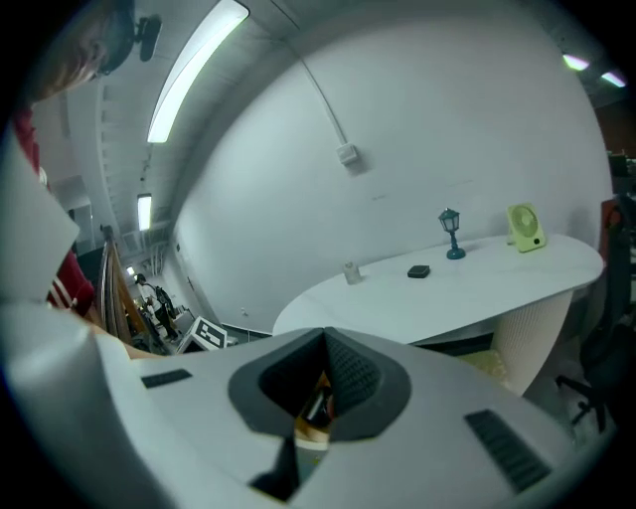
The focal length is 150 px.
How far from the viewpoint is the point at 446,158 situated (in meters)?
0.526

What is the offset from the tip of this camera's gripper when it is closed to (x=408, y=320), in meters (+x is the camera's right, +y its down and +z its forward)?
(0.226, 0.118, 0.216)

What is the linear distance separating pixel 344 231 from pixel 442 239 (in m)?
0.545

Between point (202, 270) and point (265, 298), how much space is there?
1.612 meters

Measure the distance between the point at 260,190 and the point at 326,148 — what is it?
23.25 inches

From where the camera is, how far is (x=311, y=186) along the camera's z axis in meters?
0.877

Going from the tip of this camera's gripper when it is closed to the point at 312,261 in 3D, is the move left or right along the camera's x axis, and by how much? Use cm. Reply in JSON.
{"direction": "left", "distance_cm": 5.3}

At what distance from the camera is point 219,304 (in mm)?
2197

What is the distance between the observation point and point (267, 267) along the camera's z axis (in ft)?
4.207

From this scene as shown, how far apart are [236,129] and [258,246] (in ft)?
3.569

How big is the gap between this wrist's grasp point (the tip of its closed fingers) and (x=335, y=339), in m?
0.023

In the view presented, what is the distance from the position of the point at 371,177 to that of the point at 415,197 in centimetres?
25.1

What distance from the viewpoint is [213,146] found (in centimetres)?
120.5

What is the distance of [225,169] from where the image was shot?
1197 mm

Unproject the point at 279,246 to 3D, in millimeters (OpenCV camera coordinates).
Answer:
(-321, -45, 1138)

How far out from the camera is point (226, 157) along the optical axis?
1.150 metres

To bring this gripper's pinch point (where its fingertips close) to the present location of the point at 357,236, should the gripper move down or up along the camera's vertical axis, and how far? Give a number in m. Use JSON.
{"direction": "up", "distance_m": 0.145}

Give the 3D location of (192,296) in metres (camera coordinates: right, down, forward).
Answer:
(-3.355, 1.171, 3.108)

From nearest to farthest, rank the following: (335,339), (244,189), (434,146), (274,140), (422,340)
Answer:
(335,339)
(422,340)
(434,146)
(274,140)
(244,189)

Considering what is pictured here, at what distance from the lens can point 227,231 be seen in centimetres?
142.7

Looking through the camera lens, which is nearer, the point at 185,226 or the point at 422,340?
the point at 422,340

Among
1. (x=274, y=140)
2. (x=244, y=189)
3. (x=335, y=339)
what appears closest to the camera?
(x=335, y=339)

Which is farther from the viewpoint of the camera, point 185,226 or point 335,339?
point 185,226

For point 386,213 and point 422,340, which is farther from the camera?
point 386,213

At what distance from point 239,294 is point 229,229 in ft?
2.709

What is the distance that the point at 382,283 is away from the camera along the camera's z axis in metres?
0.563

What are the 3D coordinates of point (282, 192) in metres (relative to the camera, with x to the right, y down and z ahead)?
(-0.266, -0.413, 0.981)
